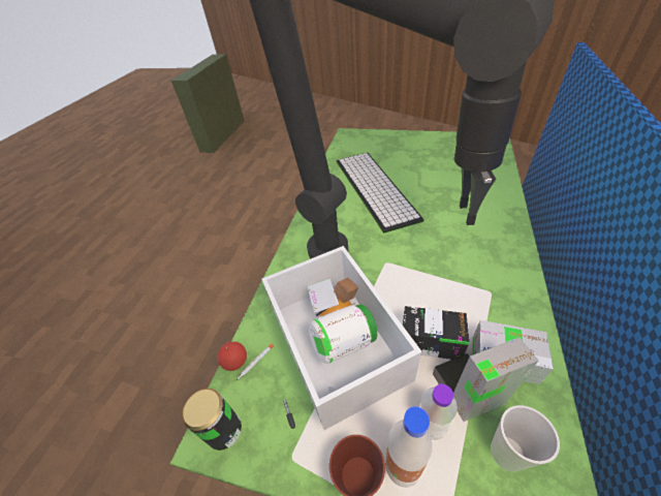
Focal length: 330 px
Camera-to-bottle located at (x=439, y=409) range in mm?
Approx. 510 millimetres.
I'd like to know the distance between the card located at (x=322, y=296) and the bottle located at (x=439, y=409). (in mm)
Approx. 310 millimetres.
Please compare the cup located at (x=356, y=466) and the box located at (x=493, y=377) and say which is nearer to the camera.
The box.
